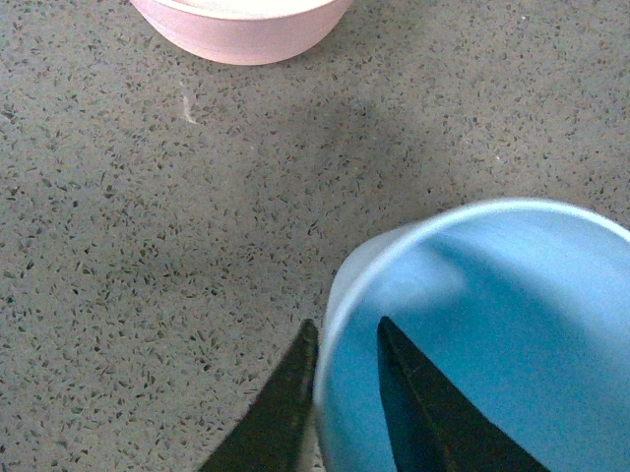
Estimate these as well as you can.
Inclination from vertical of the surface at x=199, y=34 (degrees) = 17
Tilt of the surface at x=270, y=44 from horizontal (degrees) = 74
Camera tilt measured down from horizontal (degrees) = 76
